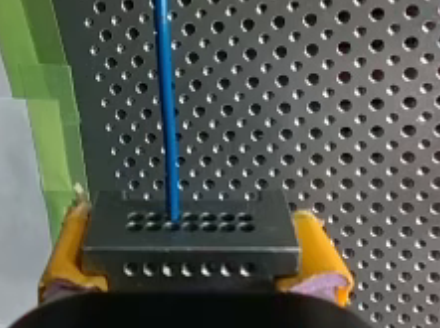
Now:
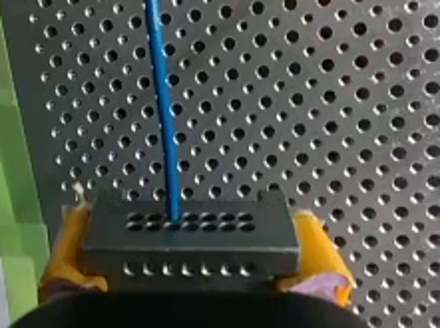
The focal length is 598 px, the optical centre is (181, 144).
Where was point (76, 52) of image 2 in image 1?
out of view
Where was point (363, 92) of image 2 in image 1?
out of view
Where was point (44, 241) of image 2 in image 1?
[69, 84]
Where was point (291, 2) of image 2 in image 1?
out of view
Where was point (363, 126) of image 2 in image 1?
out of view
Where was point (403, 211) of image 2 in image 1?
out of view
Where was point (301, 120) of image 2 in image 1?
out of view
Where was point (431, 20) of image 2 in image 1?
out of view
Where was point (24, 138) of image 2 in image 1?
out of view
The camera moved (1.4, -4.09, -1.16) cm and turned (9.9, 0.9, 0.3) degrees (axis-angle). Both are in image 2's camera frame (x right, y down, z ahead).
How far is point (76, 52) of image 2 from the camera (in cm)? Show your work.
Same point in image 1: out of view, so can't triangulate
Depth ≈ 40.7 cm
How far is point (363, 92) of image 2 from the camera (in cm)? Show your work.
Same point in image 1: out of view, so can't triangulate
Depth ≈ 37.9 cm
